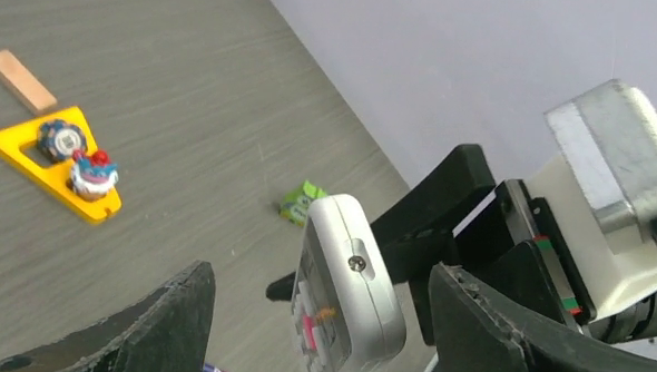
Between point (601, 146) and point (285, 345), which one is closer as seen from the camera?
point (601, 146)

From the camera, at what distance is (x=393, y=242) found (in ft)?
0.69

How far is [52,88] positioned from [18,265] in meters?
0.21

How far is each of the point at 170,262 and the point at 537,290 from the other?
1.463ft

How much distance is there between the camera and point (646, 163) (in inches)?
5.05

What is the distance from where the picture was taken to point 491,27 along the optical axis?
0.72 meters

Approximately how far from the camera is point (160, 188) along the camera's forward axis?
0.57 meters

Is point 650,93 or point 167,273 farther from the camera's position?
point 650,93

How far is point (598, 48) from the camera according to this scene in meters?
0.65

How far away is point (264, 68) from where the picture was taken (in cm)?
78.0

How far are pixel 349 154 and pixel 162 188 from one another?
331 mm

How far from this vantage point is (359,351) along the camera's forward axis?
14.1 centimetres

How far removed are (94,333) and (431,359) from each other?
0.67 metres

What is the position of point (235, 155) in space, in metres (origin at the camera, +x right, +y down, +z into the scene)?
(-0.126, -0.041, 0.661)

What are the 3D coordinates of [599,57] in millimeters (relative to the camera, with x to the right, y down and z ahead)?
(370, -175, 652)

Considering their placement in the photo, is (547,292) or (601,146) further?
(547,292)

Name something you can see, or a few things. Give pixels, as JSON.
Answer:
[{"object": "green scrap", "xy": [301, 204]}]

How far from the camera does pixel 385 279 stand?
0.487 ft
